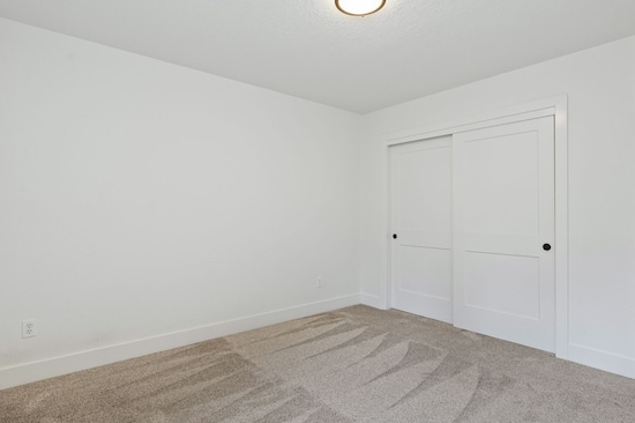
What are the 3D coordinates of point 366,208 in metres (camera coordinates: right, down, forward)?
(0.65, -0.04, 4.60)

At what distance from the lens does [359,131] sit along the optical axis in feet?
15.4

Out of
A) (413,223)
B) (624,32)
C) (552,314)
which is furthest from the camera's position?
(413,223)

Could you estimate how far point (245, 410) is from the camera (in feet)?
6.90

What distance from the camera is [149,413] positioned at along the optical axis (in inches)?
83.6

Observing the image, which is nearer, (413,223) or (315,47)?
(315,47)

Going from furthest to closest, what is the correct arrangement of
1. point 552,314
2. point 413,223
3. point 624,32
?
point 413,223
point 552,314
point 624,32

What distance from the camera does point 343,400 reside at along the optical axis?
7.20 feet

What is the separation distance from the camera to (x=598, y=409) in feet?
6.57

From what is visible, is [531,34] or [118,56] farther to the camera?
[118,56]

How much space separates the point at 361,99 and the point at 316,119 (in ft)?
1.90

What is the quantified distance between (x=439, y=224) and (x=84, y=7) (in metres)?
3.52

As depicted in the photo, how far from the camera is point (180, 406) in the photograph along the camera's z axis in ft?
7.18

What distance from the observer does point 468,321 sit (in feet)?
11.4

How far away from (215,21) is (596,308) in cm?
348

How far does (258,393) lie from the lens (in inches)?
91.0

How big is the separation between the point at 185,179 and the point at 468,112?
279 centimetres

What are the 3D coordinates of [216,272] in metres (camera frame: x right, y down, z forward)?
(-0.96, 0.58, 3.45)

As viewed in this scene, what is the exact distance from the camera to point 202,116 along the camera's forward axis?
338cm

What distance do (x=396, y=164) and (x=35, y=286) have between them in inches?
142

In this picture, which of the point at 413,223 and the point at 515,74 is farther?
the point at 413,223

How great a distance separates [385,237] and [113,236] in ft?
9.42

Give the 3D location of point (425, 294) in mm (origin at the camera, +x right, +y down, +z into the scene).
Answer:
(1253, 953, 4020)
